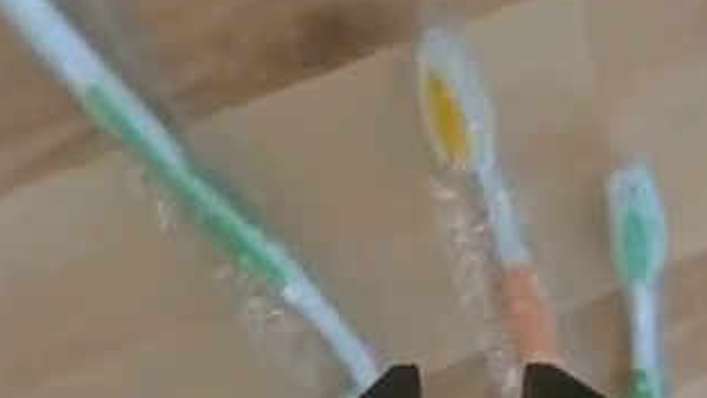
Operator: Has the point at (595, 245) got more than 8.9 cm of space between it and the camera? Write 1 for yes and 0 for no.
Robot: 1
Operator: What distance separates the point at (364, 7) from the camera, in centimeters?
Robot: 16.7 cm.
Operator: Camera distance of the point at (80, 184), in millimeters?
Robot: That's 163 mm.
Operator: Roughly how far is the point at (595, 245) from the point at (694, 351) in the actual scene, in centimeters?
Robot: Estimated: 5.8 cm.
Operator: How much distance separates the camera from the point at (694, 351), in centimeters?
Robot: 22.1 cm.
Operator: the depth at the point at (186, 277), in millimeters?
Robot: Depth: 175 mm.
